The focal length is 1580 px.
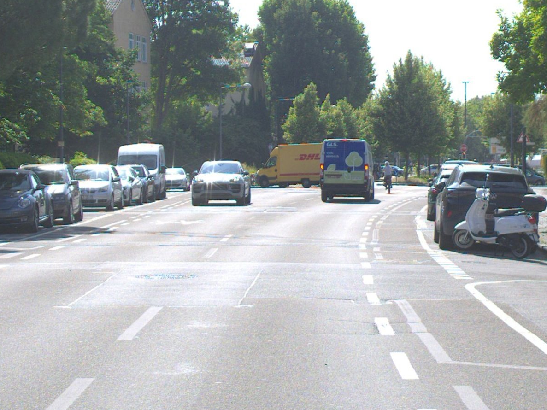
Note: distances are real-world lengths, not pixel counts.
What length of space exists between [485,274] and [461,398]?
1186 centimetres

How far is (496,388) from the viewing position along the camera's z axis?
1070 cm

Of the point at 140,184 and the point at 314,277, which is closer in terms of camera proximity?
the point at 314,277

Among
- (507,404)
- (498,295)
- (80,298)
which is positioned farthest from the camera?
(498,295)

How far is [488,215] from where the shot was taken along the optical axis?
2827 cm

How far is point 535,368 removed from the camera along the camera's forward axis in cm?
1177

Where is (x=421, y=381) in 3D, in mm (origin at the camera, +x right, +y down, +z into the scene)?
(1027, 1218, 10954)

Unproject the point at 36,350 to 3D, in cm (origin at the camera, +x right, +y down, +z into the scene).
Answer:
(-186, 113, 1245)

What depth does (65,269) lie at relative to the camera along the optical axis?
22097mm

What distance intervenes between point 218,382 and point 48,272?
10535 mm

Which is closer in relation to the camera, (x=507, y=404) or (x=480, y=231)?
(x=507, y=404)

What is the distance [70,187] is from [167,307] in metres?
26.0

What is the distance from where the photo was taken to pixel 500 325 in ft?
49.3

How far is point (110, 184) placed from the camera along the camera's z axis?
52.9 metres

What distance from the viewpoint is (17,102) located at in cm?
5482

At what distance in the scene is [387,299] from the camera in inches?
697

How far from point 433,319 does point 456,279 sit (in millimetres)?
5468

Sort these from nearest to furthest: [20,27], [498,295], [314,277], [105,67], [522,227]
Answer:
[498,295], [314,277], [522,227], [20,27], [105,67]

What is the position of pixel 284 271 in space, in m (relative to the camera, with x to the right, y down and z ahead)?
(0.14, 0.91, 21.77)

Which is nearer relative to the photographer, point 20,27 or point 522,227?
point 522,227

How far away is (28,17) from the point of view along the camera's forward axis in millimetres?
39603

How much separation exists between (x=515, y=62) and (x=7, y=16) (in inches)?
513

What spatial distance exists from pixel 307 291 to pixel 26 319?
4.38 metres
